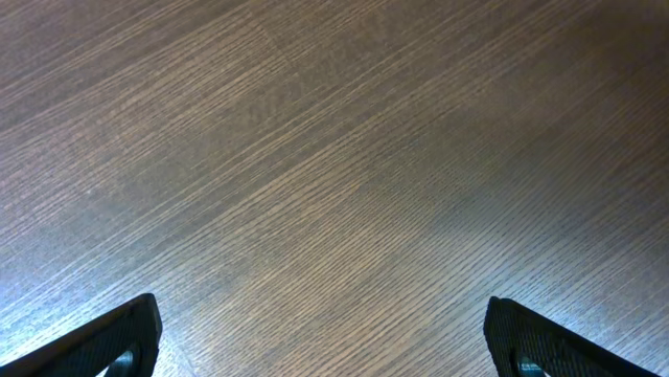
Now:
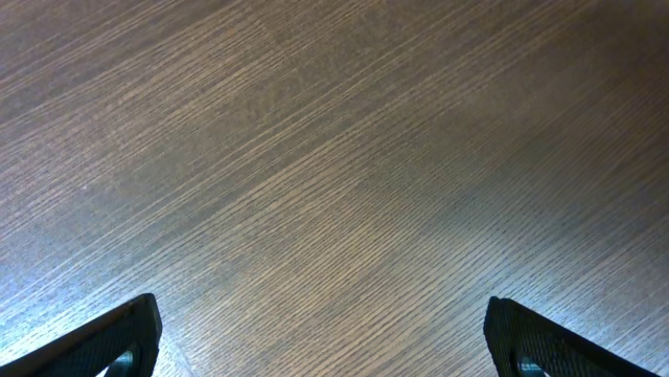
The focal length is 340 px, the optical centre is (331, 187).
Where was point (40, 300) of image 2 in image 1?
[45, 303]
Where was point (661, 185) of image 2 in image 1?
[660, 187]
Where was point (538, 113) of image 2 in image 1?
[538, 116]
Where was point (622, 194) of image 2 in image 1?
[621, 196]
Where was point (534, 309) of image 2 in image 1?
[535, 310]
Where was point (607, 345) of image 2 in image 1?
[608, 346]
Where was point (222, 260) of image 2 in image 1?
[224, 263]
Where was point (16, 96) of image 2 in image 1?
[21, 102]
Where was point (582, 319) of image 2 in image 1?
[583, 321]
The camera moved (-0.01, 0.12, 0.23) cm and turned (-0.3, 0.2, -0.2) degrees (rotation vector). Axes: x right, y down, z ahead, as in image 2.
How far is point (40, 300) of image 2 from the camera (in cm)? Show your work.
Match in image 1: (45, 303)
Lens distortion: small
Corrected for the turn = (45, 303) rotated by (0.3, -0.2, 0.2) degrees = (43, 300)
Shift in x = 43 - 40 = 3 px, too small to triangulate
Estimated depth ≈ 21.2 cm
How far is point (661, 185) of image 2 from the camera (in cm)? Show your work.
Match in image 1: (660, 187)
Lens distortion: small
Corrected for the turn = (660, 187) rotated by (0.3, -0.2, 0.2) degrees = (658, 186)
Shift in x = 658 - 661 = -3 px, too small to triangulate
Estimated depth ≈ 24.2 cm
